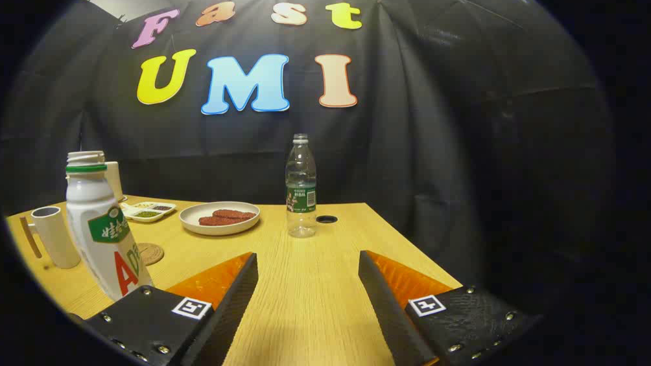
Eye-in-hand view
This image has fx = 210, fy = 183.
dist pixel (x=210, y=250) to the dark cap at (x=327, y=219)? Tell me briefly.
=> Close to 29.3 centimeters.
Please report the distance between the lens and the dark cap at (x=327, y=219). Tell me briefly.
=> Roughly 52.0 centimeters.
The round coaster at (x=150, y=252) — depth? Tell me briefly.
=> Approximately 24.1 centimeters.
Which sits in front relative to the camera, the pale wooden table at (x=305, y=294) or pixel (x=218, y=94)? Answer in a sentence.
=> I'd say the pale wooden table at (x=305, y=294).
